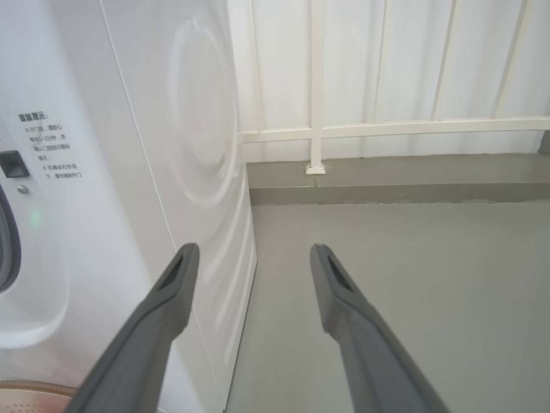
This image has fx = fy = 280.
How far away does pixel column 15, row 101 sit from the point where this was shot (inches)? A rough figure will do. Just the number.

7

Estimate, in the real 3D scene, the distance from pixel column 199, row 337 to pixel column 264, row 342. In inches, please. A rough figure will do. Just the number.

11

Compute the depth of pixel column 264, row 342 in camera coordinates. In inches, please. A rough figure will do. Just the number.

24

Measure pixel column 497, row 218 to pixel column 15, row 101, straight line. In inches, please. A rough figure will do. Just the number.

48

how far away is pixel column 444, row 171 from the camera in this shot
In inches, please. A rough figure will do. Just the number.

45

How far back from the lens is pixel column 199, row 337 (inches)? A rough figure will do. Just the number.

14

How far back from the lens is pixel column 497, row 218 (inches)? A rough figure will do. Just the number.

38

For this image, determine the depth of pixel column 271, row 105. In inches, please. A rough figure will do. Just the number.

48

